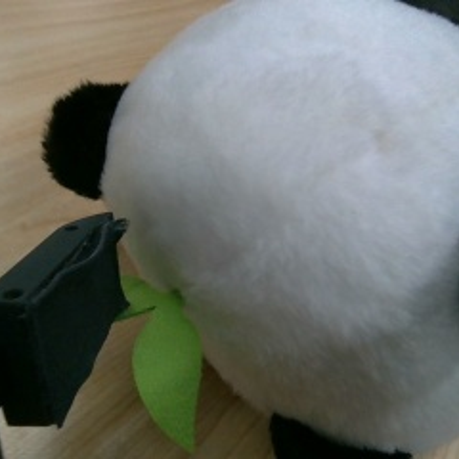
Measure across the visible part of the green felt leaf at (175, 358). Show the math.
Actual size ~ 2.0 cm
Endpoints: (133, 371), (199, 351)
Apparent size = sqrt((199 - 133)**2 + (371 - 351)**2) = 69 px
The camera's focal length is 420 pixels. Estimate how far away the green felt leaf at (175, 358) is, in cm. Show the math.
Depth = focal length * actual size / apparent size = 420 * 2.0 / 69 = 12.2 cm
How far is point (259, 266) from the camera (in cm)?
10.2
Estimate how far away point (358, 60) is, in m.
0.106
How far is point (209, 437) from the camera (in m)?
0.131
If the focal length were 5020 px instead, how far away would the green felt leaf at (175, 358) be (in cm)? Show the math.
Depth = focal length * actual size / apparent size = 5020 * 2.0 / 69 = 145.5 cm
